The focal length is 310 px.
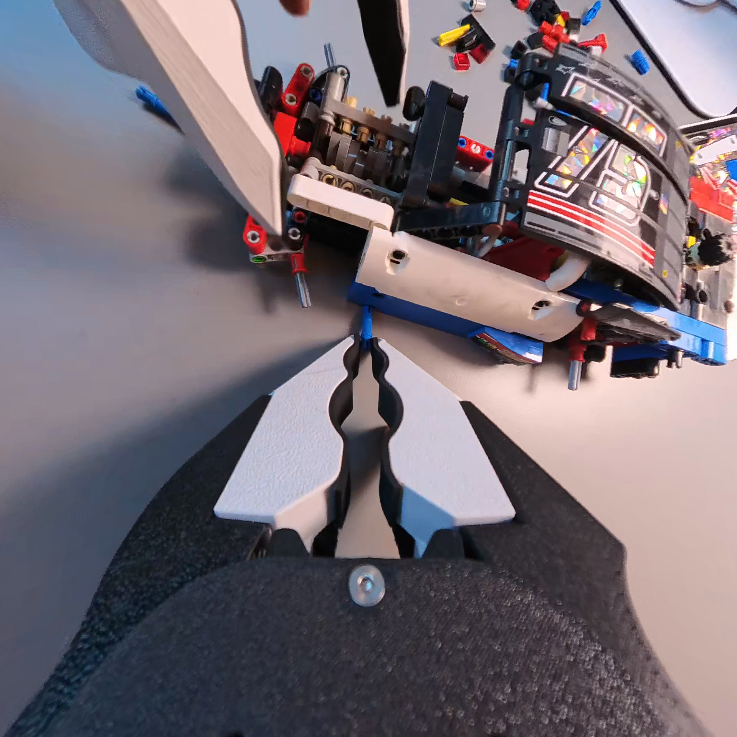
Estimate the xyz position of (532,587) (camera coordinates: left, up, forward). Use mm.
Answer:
(-26, -35, 49)

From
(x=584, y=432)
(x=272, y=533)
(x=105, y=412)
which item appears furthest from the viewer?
(x=584, y=432)

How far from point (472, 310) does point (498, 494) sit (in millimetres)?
86

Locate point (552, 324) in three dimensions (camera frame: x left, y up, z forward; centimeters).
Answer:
(-8.0, 1.9, 13.4)

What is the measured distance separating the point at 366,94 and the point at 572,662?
9.16 inches

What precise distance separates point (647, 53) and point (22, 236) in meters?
0.398

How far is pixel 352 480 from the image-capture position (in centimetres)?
14.8

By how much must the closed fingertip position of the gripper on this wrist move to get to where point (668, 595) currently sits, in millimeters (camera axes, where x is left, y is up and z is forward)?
(-173, -146, 26)

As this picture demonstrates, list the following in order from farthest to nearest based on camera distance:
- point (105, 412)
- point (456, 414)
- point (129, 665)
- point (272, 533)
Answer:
point (105, 412), point (456, 414), point (272, 533), point (129, 665)

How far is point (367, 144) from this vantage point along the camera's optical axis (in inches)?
5.26

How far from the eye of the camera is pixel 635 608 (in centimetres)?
17.3

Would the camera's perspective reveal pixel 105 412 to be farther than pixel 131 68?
Yes

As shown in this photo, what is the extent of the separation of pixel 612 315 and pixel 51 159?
0.245 metres

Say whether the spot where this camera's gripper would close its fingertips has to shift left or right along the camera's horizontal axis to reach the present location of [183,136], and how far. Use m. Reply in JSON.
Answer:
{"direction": "left", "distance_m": 0.088}

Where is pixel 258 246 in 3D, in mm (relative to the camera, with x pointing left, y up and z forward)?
(45, 50, 126)

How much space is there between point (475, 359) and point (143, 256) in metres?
0.168

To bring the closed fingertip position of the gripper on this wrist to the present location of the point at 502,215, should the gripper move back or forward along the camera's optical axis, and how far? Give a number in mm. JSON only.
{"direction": "back", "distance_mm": 53}

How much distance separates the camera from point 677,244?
121 millimetres

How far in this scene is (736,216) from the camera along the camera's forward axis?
15.4cm

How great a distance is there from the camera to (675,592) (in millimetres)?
180

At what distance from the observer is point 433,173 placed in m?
0.115

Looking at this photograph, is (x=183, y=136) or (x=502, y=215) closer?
(x=502, y=215)

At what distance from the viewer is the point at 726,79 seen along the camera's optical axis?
0.768ft

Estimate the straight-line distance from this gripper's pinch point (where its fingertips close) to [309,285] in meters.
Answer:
0.040

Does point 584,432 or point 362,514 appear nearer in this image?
point 362,514

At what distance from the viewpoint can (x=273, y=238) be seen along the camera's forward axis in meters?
0.132

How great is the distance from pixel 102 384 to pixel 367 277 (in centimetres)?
11.9
